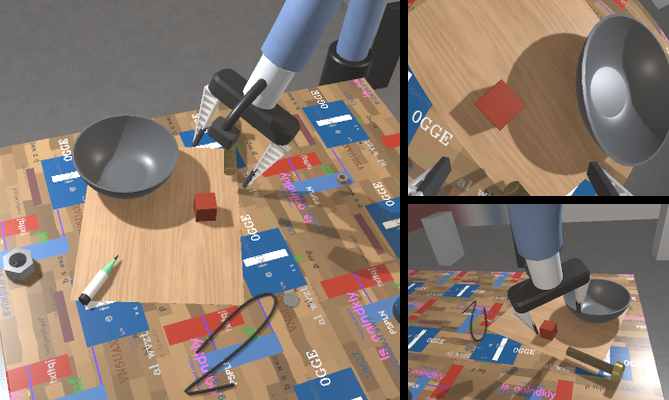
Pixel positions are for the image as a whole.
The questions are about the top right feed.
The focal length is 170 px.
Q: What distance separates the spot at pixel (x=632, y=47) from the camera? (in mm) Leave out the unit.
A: 194
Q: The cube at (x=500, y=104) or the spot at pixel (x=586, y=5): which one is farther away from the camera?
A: spot at pixel (x=586, y=5)
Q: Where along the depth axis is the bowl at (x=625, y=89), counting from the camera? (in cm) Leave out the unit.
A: 21.5
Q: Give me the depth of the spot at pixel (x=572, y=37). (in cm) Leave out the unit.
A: 19.7
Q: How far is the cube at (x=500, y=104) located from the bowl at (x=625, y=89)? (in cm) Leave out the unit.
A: 17.6
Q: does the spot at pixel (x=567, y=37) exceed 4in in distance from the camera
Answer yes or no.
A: yes
